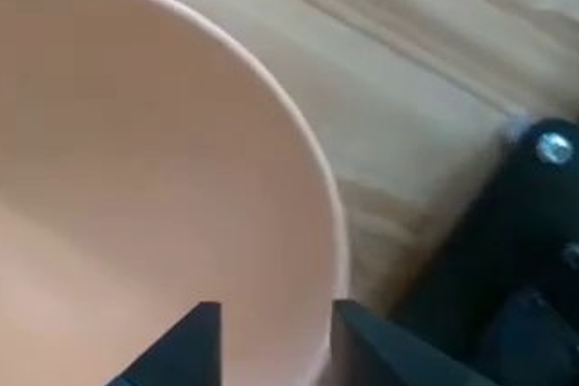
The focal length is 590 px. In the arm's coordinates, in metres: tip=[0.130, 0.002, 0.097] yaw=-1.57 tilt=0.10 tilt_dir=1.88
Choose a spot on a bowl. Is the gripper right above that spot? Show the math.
Bowl: pixel (51, 178)
Spot straight below the gripper: (287, 209)
Error right in the image ≈ -0.091 m
Error up in the image ≈ -0.011 m (measured parallel to the ground, though from here the point appears above the landing spot)
Image right, in the arm's axes = (cos(yaw), sin(yaw)) = (cos(-1.57), sin(-1.57)) = (0.001, -1.000)
Image up, in the arm's axes = (-sin(yaw), cos(yaw)) = (1.000, 0.001)
Move = error right × image right + error up × image up = -0.091 × (0.001, -1.000) + (-0.011) × (1.000, 0.001) = (-0.011, 0.091) m
Target = tip + move = (0.130, 0.002) + (-0.011, 0.091) = (0.119, 0.093) m
Distance to move = √((-0.011)² + 0.091²) = 0.092 m
Lined up (within 0.02 m)? 0.092 ≥ 0.02, so no
